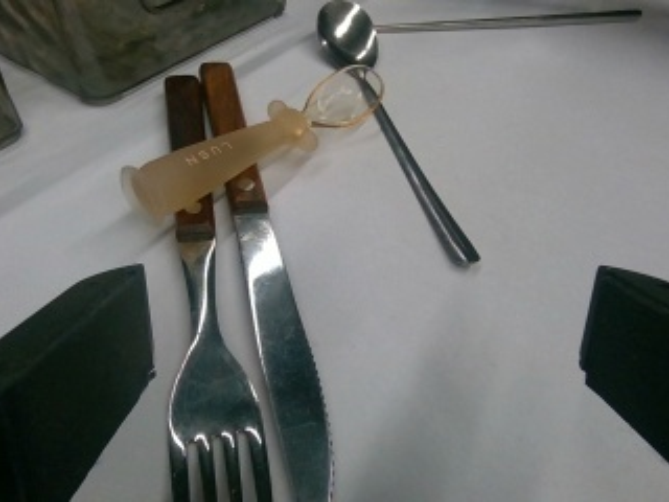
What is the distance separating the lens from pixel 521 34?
318mm

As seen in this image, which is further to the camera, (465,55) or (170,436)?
(465,55)

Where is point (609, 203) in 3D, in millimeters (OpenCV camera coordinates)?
(125, -21, 209)

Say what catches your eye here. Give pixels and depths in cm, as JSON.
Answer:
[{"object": "fork", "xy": [214, 398], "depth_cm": 12.3}]

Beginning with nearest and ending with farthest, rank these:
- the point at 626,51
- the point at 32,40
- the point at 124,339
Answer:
the point at 124,339 → the point at 32,40 → the point at 626,51

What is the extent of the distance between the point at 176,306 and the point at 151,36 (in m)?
0.135

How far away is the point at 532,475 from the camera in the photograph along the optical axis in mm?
125

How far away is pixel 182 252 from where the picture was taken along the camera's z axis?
5.90 inches

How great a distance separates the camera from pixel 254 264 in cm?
15.2

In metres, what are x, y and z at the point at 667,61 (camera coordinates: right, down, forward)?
(0.233, -0.132, 0.321)

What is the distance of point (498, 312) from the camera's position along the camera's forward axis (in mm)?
159

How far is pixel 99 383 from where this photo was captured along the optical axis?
71mm

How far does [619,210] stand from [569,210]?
0.087 ft

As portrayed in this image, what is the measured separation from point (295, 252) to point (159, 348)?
5.6cm

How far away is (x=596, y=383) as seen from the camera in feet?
0.256

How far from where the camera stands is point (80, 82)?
19.4 centimetres

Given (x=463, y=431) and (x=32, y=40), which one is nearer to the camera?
(x=463, y=431)

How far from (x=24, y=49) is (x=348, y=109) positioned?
0.151 meters
